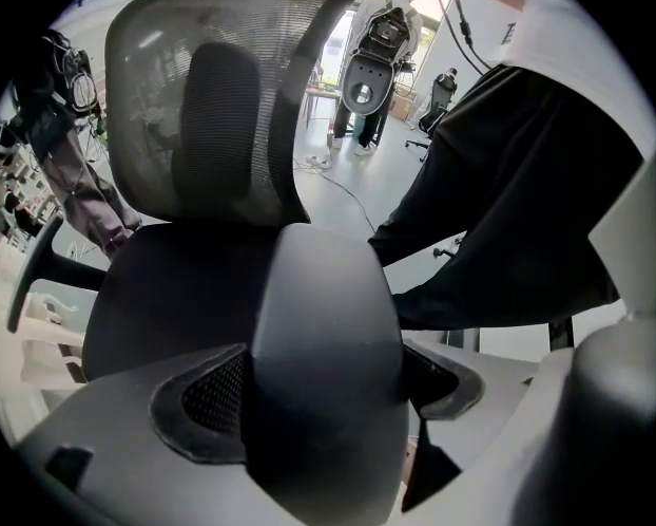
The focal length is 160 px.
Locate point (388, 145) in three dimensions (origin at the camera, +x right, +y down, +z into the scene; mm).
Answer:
(690, -1356, 1527)

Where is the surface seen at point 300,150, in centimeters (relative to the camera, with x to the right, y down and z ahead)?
(-24.5, -98.7, 122.4)

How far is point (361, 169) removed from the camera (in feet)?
4.028

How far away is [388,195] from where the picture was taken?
1.149 m

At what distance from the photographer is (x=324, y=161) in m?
1.134

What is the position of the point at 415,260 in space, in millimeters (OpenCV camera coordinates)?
(558, -19, 946)

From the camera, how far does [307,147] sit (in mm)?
1258

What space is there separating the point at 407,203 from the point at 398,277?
52.6 cm

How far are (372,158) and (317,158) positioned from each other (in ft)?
1.839

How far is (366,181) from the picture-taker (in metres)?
1.174

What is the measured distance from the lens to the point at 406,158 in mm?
1464

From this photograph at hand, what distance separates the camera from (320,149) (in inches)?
49.72

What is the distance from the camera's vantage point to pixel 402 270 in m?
0.906

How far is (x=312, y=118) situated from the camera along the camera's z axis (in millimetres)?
1553
